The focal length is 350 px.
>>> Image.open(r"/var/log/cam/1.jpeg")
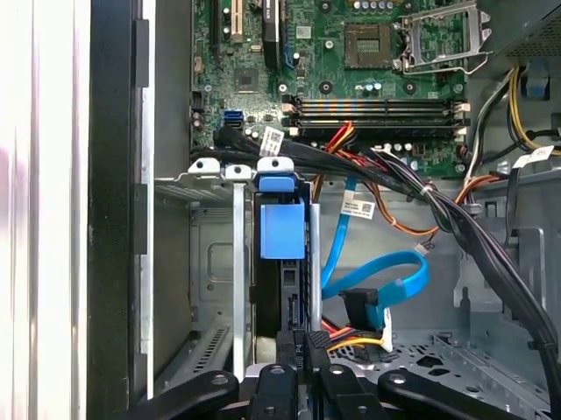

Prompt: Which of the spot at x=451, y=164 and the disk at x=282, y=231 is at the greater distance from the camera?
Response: the spot at x=451, y=164

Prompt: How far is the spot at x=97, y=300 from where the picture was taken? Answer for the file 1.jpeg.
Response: 0.149 metres

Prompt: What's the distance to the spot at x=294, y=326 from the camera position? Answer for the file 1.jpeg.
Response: 0.171 metres

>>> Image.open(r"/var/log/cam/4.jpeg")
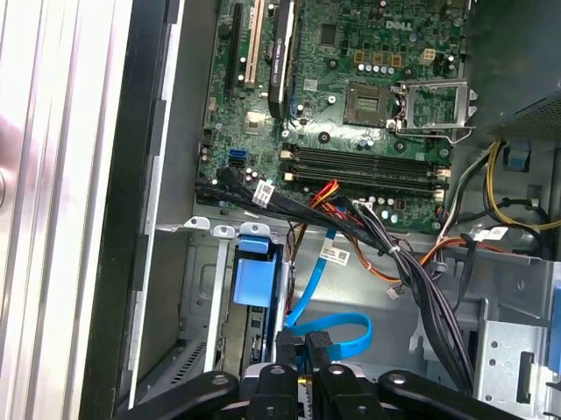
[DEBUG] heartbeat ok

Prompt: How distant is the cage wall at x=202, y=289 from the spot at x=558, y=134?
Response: 0.353 metres

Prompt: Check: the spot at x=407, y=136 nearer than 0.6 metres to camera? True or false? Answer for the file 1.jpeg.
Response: true

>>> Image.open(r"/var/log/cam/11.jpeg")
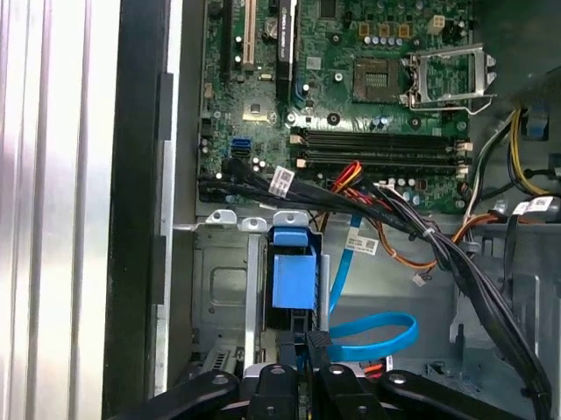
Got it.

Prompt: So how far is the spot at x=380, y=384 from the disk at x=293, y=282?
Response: 0.073 metres

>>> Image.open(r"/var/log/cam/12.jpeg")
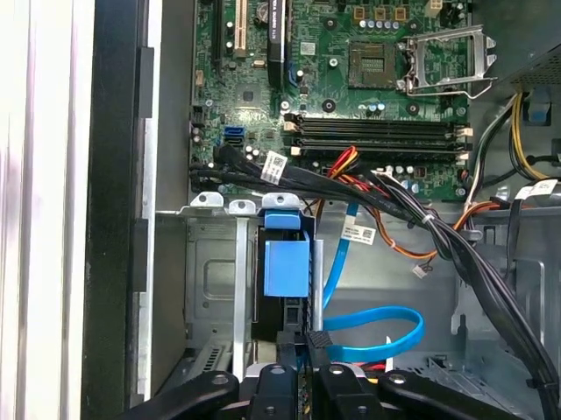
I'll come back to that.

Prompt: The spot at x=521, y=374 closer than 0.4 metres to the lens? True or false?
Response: true

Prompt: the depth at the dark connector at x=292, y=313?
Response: 0.167 metres

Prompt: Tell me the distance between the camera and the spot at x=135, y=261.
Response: 0.149 metres

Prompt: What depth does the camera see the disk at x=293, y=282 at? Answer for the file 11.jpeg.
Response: 0.173 metres

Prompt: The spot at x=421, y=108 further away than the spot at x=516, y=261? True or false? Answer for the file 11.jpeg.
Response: true

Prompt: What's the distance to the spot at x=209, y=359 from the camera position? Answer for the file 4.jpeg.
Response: 0.205 metres

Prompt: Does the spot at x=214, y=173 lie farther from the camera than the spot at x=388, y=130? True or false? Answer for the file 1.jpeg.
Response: false

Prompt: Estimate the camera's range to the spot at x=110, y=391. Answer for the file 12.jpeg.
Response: 0.144 metres

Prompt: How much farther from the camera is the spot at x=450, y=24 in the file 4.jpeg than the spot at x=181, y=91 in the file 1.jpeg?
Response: 0.075 metres

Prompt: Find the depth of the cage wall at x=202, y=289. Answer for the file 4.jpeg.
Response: 0.358 metres

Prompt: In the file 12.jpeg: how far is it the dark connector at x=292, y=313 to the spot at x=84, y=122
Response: 0.277 metres

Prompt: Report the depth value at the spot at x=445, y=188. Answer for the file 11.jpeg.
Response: 0.317 metres

